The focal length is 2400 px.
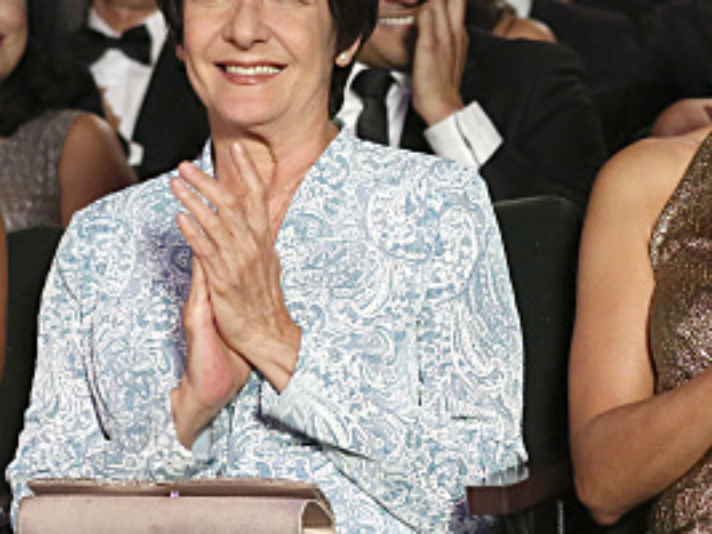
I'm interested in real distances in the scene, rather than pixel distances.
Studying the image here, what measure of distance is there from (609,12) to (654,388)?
2.89 metres

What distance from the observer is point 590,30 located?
543 cm

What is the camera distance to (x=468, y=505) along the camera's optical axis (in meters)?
2.76

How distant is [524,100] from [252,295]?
1528mm

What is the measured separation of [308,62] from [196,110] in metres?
1.11

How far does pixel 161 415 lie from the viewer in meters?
2.95

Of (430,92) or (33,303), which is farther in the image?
(430,92)

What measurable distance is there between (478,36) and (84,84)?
0.72 meters

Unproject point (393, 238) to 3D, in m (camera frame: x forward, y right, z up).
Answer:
(2.98, 0.05, 0.03)

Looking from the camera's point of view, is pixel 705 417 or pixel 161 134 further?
pixel 161 134

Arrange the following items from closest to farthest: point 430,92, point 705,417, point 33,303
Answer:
1. point 705,417
2. point 33,303
3. point 430,92

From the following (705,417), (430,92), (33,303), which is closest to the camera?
(705,417)

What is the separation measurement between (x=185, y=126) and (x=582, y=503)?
1.49 m

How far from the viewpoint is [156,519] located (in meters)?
2.63

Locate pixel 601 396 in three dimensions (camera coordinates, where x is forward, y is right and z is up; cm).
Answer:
(289, 30, -16)

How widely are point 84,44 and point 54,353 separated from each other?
2.52 meters

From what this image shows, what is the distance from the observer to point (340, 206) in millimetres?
3019

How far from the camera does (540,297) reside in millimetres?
3102

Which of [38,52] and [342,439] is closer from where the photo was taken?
[342,439]

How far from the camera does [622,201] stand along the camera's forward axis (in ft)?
9.80

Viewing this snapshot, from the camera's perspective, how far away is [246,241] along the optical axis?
2.79 meters

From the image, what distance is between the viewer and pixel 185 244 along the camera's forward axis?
3084 mm

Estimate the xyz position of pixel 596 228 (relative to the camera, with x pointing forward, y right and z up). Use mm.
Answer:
(2994, 299, 49)
